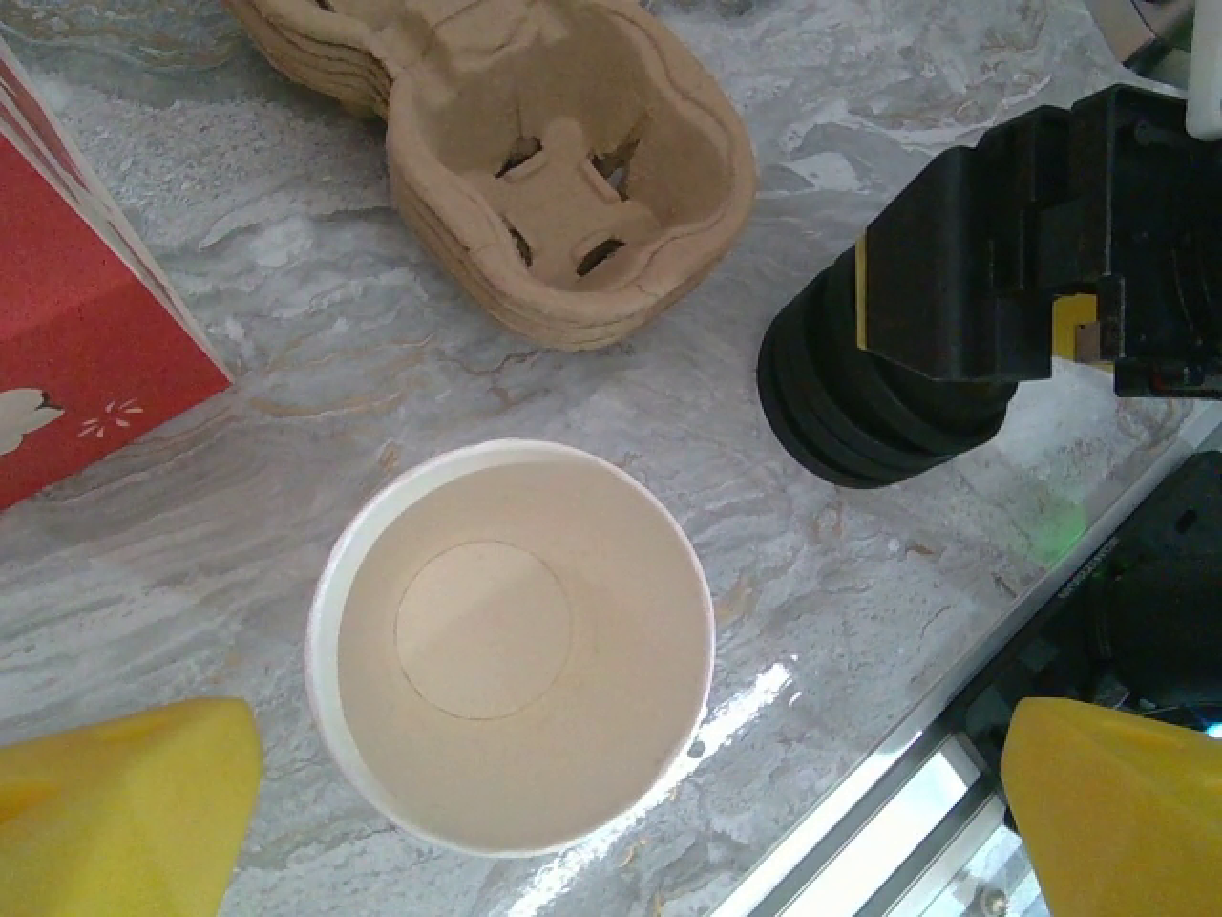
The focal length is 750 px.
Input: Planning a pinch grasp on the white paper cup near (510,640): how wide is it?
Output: 8.7 cm.
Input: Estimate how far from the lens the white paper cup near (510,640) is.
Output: 26.6 cm.
